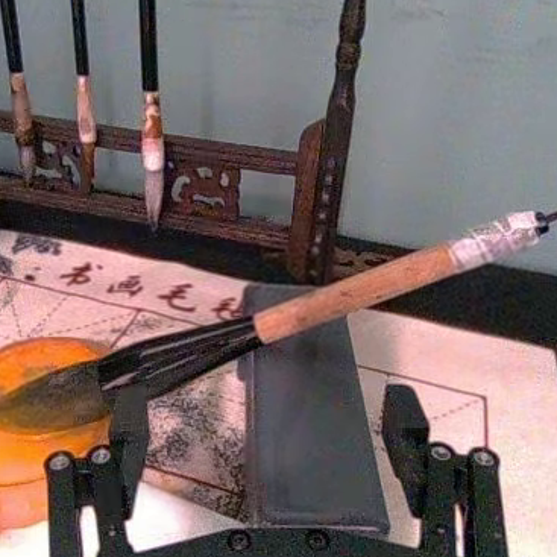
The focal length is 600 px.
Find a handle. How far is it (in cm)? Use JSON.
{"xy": [510, 234], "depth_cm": 21.5}
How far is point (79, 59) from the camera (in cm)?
31.8
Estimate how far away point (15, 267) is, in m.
0.403
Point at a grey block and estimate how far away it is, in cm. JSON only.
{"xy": [311, 465], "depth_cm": 19.7}
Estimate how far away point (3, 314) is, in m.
0.361
